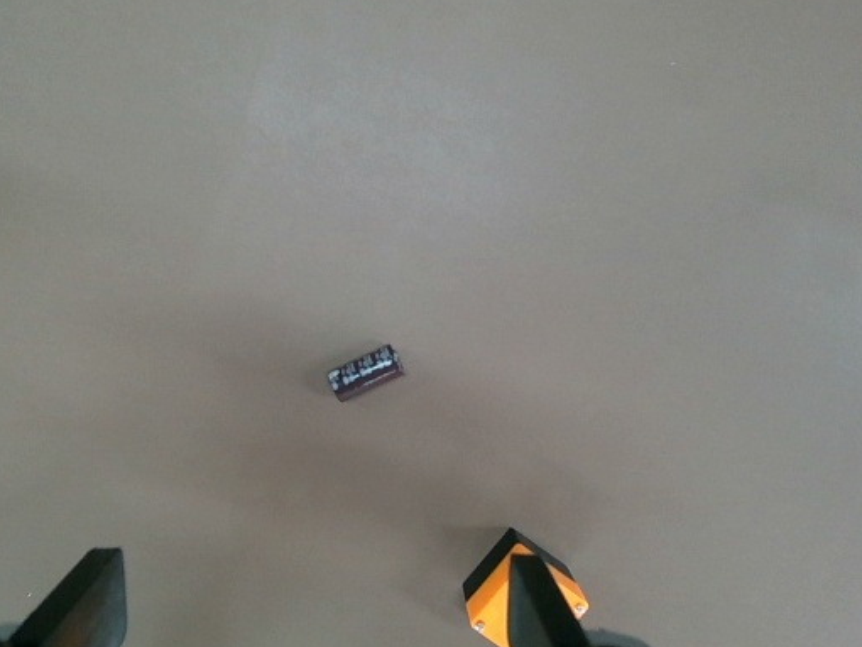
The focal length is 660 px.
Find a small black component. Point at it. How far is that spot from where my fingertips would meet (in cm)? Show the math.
Where the fingertips would meet: pixel (322, 570), depth ≈ 16.4 cm
Small black component: pixel (365, 374), depth ≈ 56.7 cm
Forward = object depth - fingertip depth = 56.7 - 16.4 = 40.3 cm
Right of the fingertips ≈ 1.1 cm
Down from the fingertips ≈ -2.3 cm
Total distance = sqrt(forward^2 + right^2 + down^2) = sqrt(40.3^2 + 1.1^2 + (-2.3)^2) = 40.4 cm
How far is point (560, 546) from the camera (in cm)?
61.5
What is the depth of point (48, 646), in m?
0.113
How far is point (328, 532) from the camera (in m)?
0.618
